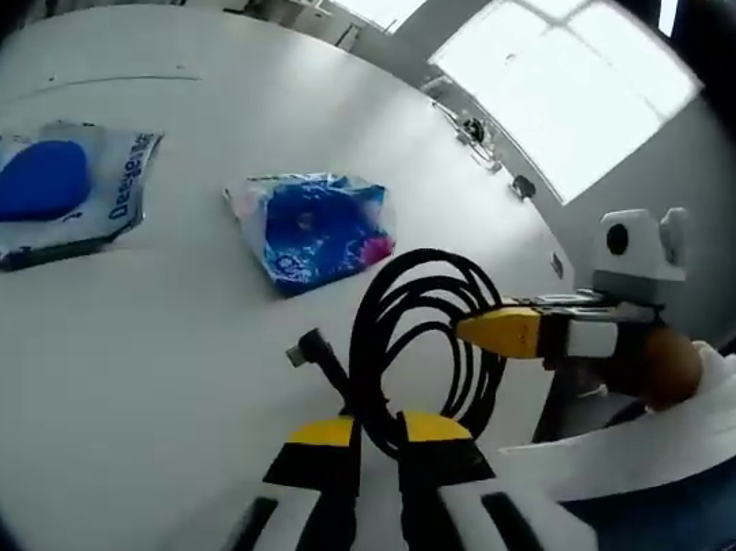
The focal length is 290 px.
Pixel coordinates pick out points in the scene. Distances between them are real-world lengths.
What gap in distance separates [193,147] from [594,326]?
12.69 inches

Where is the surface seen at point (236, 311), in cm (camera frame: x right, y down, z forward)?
(-7.9, 2.1, 15.8)

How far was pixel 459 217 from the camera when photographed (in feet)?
1.499

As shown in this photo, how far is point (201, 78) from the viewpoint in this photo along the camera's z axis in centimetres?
25.8

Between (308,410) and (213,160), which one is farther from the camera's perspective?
(213,160)

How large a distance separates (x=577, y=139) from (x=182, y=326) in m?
2.345

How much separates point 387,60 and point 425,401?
3002 millimetres

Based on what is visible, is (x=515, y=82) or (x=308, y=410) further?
(x=515, y=82)

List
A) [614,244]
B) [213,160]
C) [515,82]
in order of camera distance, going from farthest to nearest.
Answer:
1. [515,82]
2. [213,160]
3. [614,244]

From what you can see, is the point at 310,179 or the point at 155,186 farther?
the point at 310,179

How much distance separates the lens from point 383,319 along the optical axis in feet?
0.456

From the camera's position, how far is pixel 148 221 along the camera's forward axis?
146 mm

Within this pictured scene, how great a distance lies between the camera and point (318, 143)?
0.318m

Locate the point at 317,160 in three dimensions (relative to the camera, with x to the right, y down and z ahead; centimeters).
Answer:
(-5.7, -12.6, 29.4)

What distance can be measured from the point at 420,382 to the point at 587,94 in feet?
7.863

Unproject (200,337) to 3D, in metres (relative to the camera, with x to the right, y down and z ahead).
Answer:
(-0.093, 0.033, 0.136)

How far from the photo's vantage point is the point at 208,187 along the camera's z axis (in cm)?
19.0

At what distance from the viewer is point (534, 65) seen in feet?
4.969

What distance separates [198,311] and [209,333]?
0.015 m

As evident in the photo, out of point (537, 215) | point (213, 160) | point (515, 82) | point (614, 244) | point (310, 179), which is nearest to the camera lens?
point (614, 244)

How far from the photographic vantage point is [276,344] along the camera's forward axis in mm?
163

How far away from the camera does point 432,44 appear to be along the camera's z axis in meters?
1.910

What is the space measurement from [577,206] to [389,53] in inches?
87.45
